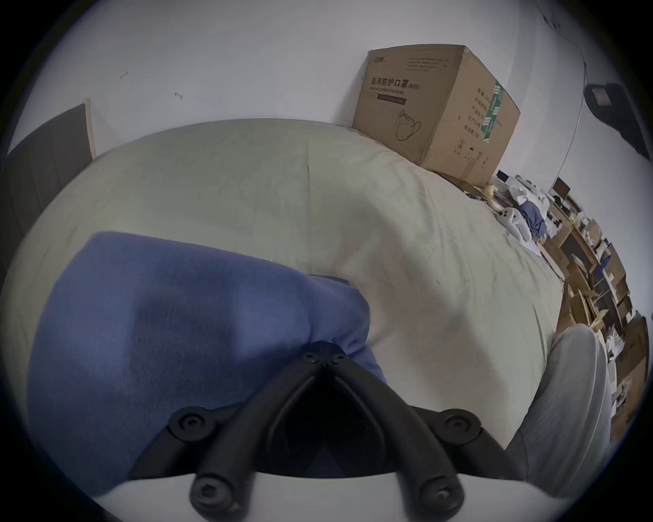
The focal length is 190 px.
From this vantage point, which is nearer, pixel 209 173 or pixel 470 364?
pixel 470 364

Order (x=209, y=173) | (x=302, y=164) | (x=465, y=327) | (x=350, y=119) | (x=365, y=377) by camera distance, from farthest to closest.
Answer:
(x=350, y=119) > (x=302, y=164) > (x=209, y=173) > (x=465, y=327) > (x=365, y=377)

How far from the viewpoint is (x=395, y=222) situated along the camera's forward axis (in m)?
0.244

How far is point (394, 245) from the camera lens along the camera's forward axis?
20.9cm

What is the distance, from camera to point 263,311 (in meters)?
0.106

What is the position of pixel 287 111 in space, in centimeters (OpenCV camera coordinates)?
(-19.7, -75.4, 76.3)

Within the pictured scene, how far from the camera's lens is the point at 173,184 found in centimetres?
22.0

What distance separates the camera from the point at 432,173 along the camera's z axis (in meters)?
0.534

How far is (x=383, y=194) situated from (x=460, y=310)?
0.215m

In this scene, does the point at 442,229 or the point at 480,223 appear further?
the point at 480,223

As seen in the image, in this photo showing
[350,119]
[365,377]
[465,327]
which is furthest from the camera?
[350,119]

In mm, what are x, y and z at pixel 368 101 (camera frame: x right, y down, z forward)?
(207, -808, 739)

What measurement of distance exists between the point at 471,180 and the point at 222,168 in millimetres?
943

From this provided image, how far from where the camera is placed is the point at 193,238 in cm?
16.0

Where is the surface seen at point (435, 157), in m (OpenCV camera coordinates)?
(0.375, -0.362, 0.539)

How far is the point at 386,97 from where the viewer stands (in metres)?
0.615

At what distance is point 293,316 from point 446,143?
2.376 feet

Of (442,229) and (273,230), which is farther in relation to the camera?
(442,229)

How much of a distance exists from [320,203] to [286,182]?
0.231ft

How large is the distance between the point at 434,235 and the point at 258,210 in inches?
9.27

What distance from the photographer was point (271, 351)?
0.102 metres

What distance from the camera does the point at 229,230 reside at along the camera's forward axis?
6.94 inches

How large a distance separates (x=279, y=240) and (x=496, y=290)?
0.288 m
